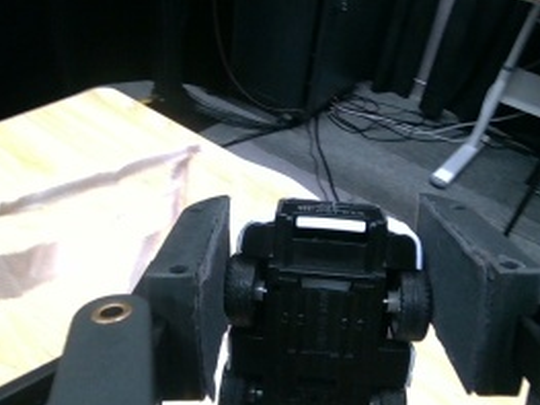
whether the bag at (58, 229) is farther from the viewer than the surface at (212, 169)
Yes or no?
No
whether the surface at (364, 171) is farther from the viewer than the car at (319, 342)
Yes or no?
Yes
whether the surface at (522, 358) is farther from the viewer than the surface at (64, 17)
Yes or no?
No
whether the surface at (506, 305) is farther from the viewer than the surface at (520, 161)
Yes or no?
No
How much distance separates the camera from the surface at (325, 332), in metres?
Roughly 0.090m from the viewpoint.
